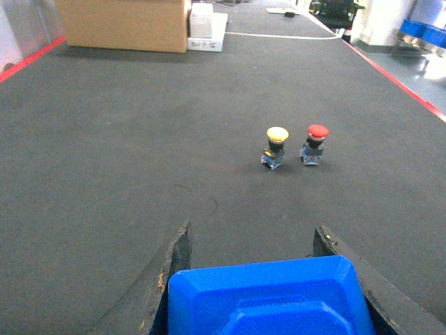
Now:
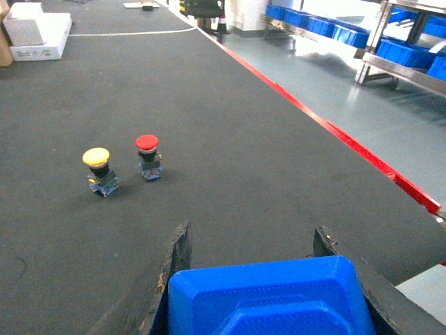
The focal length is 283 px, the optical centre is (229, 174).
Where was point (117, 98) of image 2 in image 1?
[271, 91]
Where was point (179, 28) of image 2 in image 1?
[321, 36]
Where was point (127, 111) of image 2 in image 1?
[281, 103]
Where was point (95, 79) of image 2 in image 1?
[250, 71]
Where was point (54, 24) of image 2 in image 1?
[218, 22]
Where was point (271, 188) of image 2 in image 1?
[427, 198]
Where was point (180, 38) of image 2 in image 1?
[323, 45]
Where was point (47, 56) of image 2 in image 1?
[212, 48]
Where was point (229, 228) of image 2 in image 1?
[385, 223]
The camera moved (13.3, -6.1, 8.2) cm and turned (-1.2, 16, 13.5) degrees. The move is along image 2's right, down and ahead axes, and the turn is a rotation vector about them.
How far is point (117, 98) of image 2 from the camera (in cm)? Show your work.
Match in image 1: (271, 91)
Lens distortion: small
Without the rotation = (271, 91) rotated by (1.2, -16, -13.5) degrees = (171, 86)
Disparity in x = 171 − 117 = 54 px
Pixels from centre = 171 − 229 = -58 px
Depth = (focal length × move right − pixels from centre × move ahead) / disparity = (283 × 13.3 − (-58) × 8.2) / 54 = (3763.9 − (-475.6)) / 54 = 4239.5 / 54 = 78.5 cm
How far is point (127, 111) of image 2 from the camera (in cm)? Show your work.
Match in image 1: (281, 103)
Lens distortion: small
Without the rotation = (281, 103) rotated by (1.2, -16, -13.5) degrees = (183, 96)
Disparity in x = 183 − 127 = 56 px
Pixels from centre = 183 − 229 = -46 px
Depth = (focal length × move right − pixels from centre × move ahead) / disparity = (283 × 13.3 − (-46) × 8.2) / 56 = (3763.9 − (-377.2)) / 56 = 4141.1 / 56 = 73.9 cm
